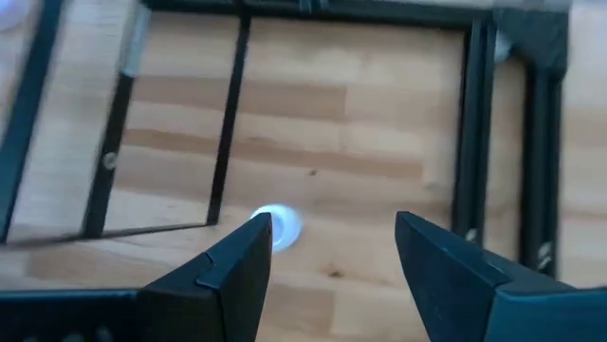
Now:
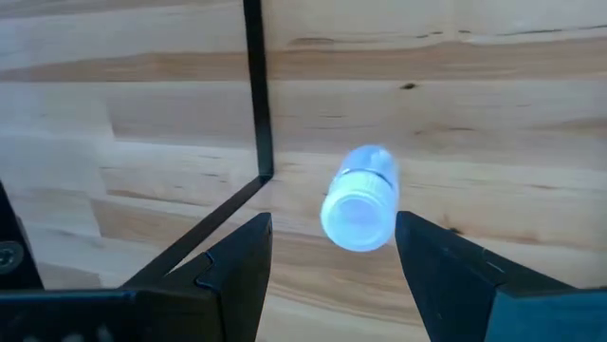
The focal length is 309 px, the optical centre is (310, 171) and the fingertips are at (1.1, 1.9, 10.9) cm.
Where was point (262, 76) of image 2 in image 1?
[225, 155]
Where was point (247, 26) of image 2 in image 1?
[224, 121]
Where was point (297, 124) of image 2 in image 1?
[241, 189]
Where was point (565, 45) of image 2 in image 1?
[397, 162]
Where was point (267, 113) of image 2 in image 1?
[223, 179]
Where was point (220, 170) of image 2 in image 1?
[172, 216]
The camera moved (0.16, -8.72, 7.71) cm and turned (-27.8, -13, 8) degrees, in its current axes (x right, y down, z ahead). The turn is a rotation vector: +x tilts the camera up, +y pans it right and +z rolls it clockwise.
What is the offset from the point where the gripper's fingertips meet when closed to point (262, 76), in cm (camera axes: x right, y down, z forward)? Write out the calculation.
Match in image 1: (225, 155)
Lens distortion: small
With the camera's turn undone = (225, 155) rotated by (27.8, 13, -8) degrees = (278, 0)
Shift in y = 0 - 76 = -76 px
Pixels from centre = 0 - 171 = -171 px
Depth = (focal length * move down - pixels from centre * move ahead) / shift = (309 * (-8.72) - (-171) * 7.71) / (-76) = (-2694.48 - (-1318.41)) / (-76) = -1376.07 / (-76) = 18.1 cm
Right of the camera = (x - centre x) * depth / focal length = (262 - 310) * 18.1 / 309 = -2.8 cm
Down from the camera = (y - centre y) * depth / focal length = (76 - 171) * 18.1 / 309 = -5.6 cm
From the fingertips = (right, down, depth) - fingertips = (-2.8, -5.6, 18.1) - (1.1, 1.9, 10.9) = (-3.9, -7.5, 7.2) cm
Between the fingers? no
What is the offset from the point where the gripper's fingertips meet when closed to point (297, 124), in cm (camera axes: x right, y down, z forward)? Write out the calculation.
Match in image 1: (241, 189)
Lens distortion: small
With the camera's turn undone = (241, 189) rotated by (27.8, 13, -8) degrees = (303, 37)
Shift in y = 37 - 124 = -87 px
Pixels from centre = 37 - 171 = -134 px
Depth = (focal length * move down - pixels from centre * move ahead) / shift = (309 * (-8.72) - (-134) * 7.71) / (-87) = (-2694.48 - (-1033.14)) / (-87) = -1661.34 / (-87) = 19.1 cm
Right of the camera = (x - centre x) * depth / focal length = (297 - 310) * 19.1 / 309 = -0.8 cm
Down from the camera = (y - centre y) * depth / focal length = (124 - 171) * 19.1 / 309 = -2.9 cm
From the fingertips = (right, down, depth) - fingertips = (-0.8, -2.9, 19.1) - (1.1, 1.9, 10.9) = (-1.9, -4.8, 8.2) cm
Between the fingers? no
